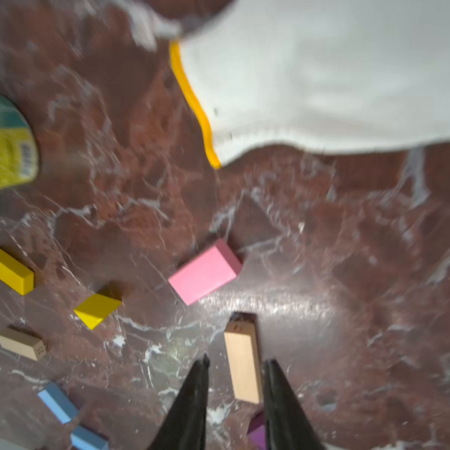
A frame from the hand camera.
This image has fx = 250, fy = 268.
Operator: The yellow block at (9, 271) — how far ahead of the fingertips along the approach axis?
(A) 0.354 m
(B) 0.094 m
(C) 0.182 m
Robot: (C) 0.182 m
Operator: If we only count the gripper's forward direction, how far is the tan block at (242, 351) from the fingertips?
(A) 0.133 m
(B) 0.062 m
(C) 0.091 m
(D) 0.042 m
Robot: (C) 0.091 m
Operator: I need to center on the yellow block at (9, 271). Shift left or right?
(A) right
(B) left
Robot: (B) left
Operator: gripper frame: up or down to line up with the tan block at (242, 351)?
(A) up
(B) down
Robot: (B) down
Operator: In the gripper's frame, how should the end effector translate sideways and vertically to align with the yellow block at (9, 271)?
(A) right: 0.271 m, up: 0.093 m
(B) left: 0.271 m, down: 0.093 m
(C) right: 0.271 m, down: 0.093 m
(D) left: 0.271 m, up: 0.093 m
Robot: (B) left: 0.271 m, down: 0.093 m
